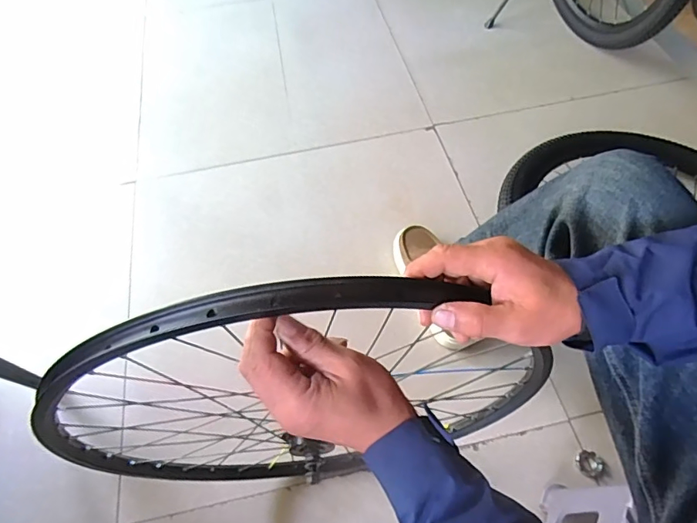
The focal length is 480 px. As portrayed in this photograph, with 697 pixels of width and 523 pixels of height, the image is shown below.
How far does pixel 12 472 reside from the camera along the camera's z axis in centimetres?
79.9

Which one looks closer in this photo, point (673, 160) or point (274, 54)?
point (673, 160)

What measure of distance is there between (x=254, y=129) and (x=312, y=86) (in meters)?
0.206

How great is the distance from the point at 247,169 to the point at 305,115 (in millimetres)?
216

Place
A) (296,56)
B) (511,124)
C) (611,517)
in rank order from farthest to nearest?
(296,56) > (511,124) > (611,517)

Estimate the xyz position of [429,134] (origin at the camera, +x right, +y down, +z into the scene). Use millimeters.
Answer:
(206, -324, 1216)

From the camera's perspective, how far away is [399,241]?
0.991m

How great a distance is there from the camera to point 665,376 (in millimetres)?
442

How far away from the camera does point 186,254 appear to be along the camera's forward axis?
1.049 m

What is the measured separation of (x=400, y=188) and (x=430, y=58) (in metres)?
0.485

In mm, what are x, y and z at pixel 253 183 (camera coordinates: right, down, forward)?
(-228, -187, 1139)

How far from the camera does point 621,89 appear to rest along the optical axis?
1.230 meters

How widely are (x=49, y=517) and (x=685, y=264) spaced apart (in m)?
0.934

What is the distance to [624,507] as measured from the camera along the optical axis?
21.13 inches

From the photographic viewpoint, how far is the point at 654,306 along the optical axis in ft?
1.186

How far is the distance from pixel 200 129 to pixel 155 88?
197mm

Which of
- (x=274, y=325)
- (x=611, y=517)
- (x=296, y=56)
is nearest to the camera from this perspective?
(x=274, y=325)

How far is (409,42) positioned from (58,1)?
1.365m

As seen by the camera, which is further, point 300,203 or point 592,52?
point 592,52

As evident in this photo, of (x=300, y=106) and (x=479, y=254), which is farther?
(x=300, y=106)

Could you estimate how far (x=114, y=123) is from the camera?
1283 mm

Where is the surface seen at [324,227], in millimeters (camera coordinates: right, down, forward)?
(-53, -77, 1064)

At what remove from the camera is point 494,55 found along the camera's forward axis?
4.488 feet
